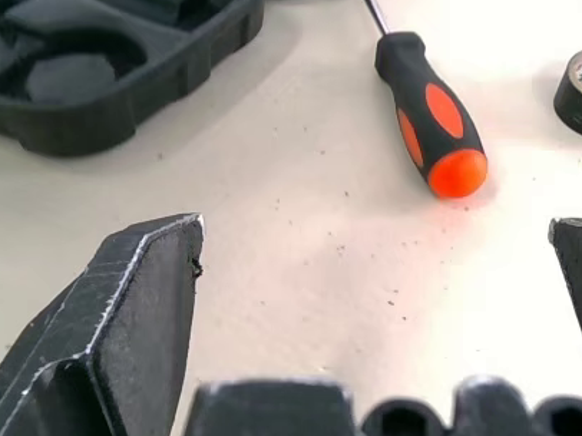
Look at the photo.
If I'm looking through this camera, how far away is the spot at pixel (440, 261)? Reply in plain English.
The spot at pixel (440, 261) sits about 19.2 centimetres away.
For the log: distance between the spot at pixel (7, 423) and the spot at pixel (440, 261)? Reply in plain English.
I'd say 15.7 centimetres.
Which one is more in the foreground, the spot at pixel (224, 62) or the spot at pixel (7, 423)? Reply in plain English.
The spot at pixel (7, 423) is closer to the camera.
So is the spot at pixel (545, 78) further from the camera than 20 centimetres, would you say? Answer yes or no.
Yes.
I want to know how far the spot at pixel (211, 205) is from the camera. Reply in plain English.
It's 20.7 centimetres away.
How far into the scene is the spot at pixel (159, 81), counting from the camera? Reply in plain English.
It's about 21.9 centimetres away.
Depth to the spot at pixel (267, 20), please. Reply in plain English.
28.7 centimetres.
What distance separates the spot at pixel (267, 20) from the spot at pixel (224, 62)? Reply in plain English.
Roughly 4.1 centimetres in a straight line.
